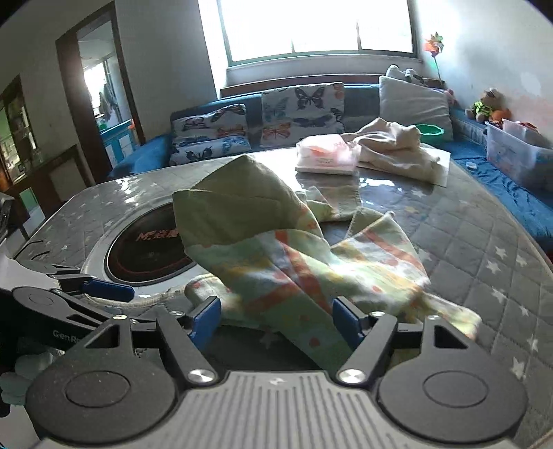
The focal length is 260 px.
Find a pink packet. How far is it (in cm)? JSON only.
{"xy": [327, 153], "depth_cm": 46.1}
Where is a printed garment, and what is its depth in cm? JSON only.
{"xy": [276, 262], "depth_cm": 21.2}
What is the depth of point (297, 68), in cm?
212.9
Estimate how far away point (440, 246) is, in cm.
28.1
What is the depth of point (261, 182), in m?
0.250
